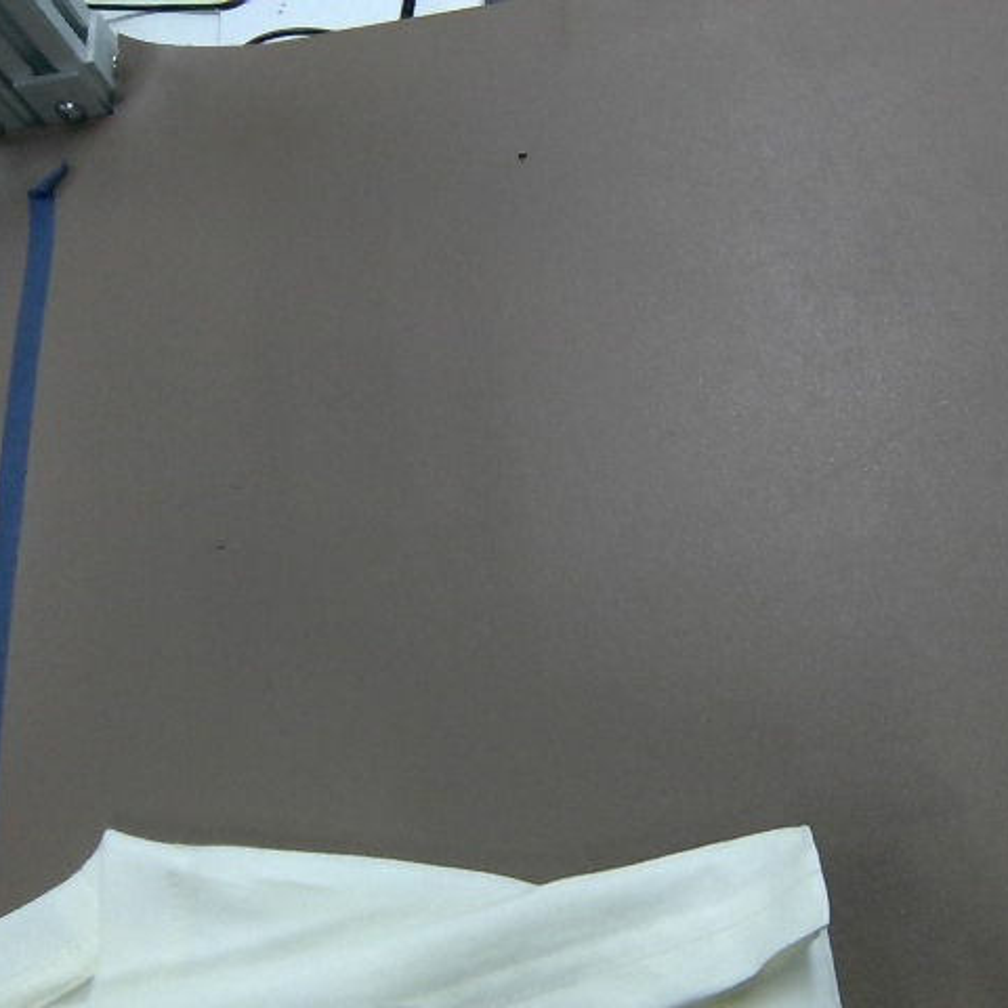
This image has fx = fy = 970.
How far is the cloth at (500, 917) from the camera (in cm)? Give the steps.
Real size ≈ 23.1 cm
Opposite edges: (7, 917), (826, 917)
Apparent size = 826 − 7 = 819 px
Distance from the camera = focal length × real size ÷ apparent size = 970 × 23.1 ÷ 819 = 27.4 cm
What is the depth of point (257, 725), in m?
0.29
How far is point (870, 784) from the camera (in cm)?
27.1
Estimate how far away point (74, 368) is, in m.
0.34
